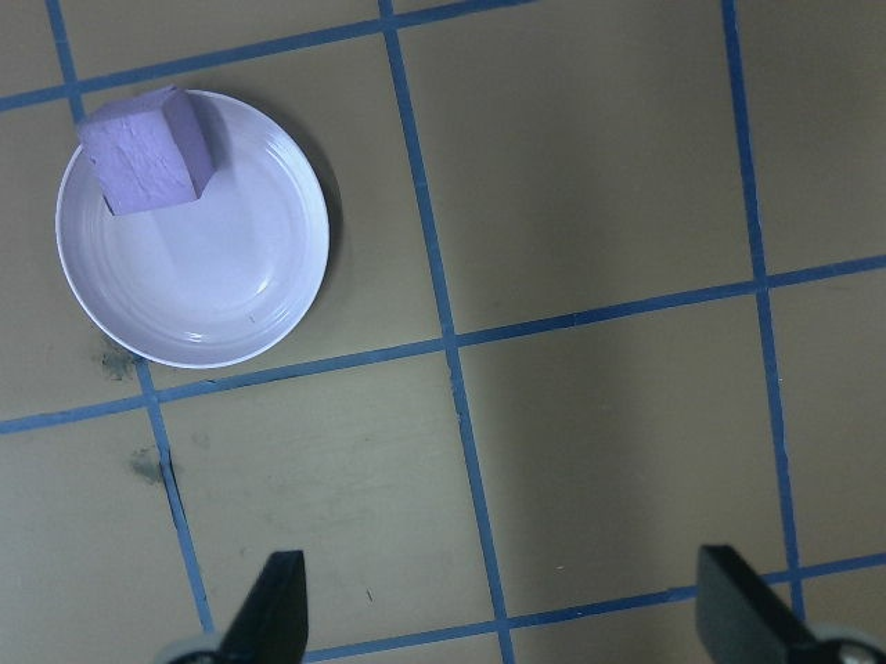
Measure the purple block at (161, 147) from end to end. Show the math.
Actual size ≈ 7.5 cm
Opposite edges: (94, 170), (202, 134)
Apparent size = √((202 - 94)² + (170 - 134)²) = 114 px
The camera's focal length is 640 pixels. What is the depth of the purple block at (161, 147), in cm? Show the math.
Distance = focal length · actual size / apparent size = 640 · 7.5 / 114 = 42.1 cm
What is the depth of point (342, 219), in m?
0.485
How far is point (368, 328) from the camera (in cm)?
49.5
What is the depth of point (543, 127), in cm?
47.4
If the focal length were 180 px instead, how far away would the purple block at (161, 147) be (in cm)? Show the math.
Distance = focal length · actual size / apparent size = 180 · 7.5 / 114 = 11.8 cm
